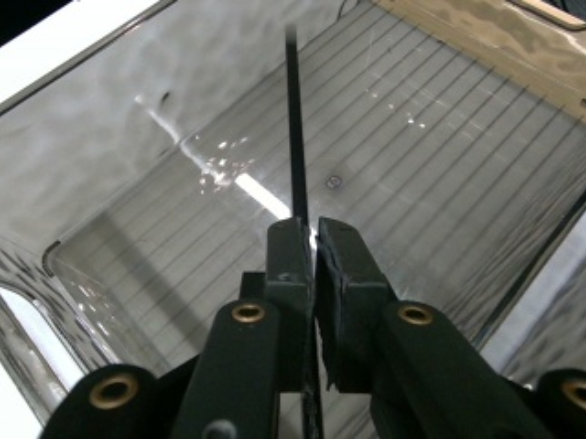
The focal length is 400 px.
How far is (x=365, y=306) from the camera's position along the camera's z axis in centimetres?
7.2

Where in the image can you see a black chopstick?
(293,128)

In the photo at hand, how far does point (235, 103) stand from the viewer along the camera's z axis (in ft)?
0.716

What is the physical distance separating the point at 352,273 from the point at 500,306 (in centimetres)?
4.9

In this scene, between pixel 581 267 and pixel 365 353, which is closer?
pixel 365 353

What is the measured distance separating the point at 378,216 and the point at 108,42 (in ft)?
0.444

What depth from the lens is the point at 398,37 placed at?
0.237 meters

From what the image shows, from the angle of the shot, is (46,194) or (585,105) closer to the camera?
(46,194)

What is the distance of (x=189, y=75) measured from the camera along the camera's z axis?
183mm

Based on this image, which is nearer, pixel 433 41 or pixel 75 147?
pixel 75 147

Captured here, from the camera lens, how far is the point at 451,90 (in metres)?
0.221

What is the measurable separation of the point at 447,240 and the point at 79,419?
169mm

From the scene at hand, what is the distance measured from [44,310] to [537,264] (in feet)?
0.526

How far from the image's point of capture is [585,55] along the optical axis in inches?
7.92

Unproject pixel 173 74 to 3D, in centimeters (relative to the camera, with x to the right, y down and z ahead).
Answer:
(-5.4, -6.5, 17.5)

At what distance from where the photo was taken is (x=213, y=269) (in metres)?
0.183

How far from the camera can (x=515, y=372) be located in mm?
160

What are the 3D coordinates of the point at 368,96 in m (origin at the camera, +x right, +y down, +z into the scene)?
(0.041, -0.068, 0.220)
